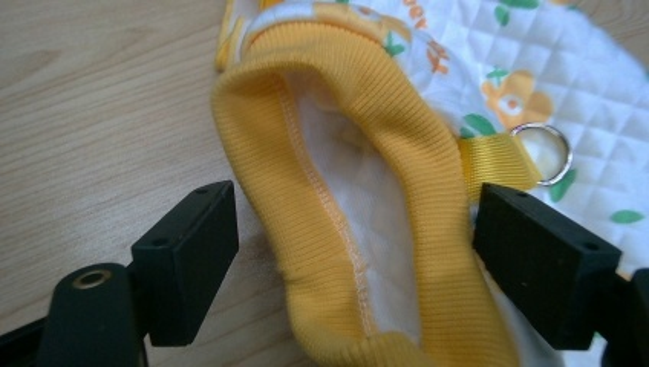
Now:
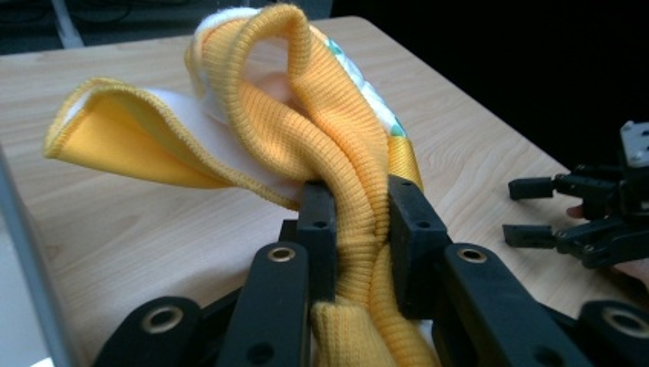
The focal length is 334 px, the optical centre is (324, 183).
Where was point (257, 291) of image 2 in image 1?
on the gripper
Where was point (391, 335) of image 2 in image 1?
moved
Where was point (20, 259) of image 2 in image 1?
out of view
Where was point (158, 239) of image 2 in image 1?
[85, 97]
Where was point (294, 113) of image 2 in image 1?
moved
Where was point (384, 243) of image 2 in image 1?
moved
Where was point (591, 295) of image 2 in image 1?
out of view
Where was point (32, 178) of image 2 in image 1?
out of view
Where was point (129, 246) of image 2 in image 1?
[29, 105]
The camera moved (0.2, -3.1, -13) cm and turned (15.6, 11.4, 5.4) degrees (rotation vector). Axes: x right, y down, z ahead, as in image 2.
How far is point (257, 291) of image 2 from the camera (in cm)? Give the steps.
Match in image 1: it moves with the camera, so can't triangulate
Depth ≈ 5.8 cm
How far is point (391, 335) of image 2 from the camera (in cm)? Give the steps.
Match in image 1: it moved, so can't triangulate
Depth ≈ 7.7 cm
